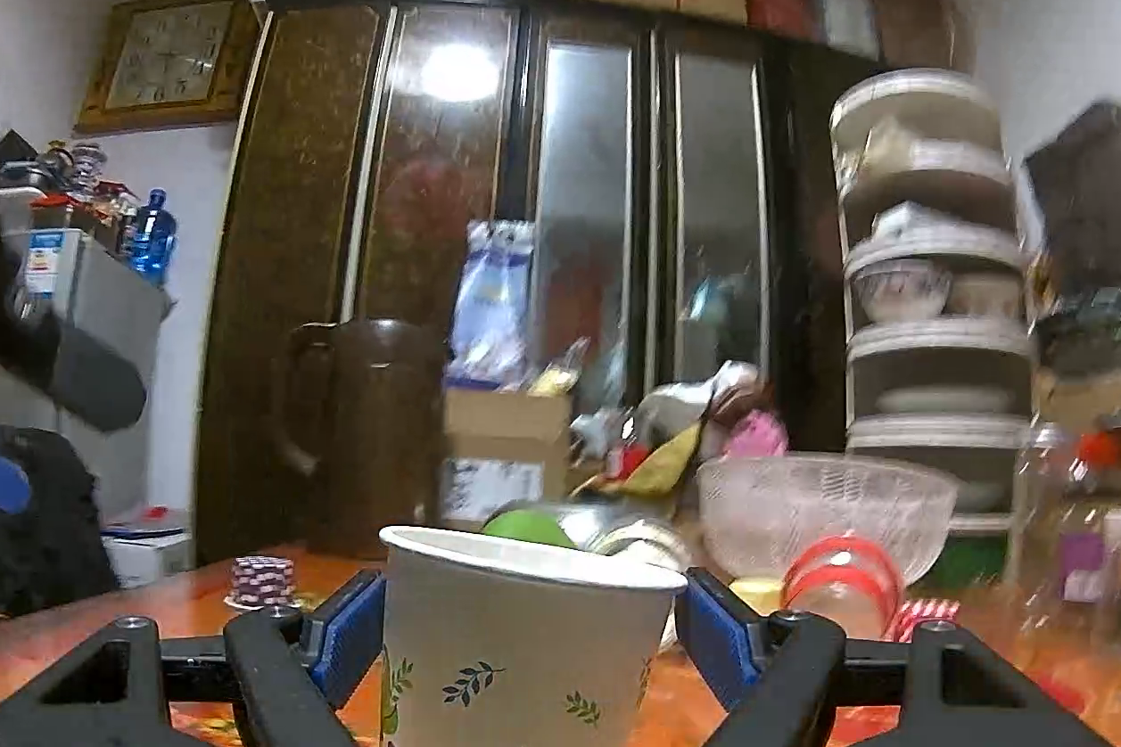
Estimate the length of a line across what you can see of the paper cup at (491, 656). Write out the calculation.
Real span ≈ 4.8 cm
Endpoints: (383, 656), (653, 656)
Span in the image = 653 - 383 = 270 px
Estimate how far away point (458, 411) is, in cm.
80.2
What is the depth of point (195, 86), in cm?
175.3
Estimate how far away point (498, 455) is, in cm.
80.2
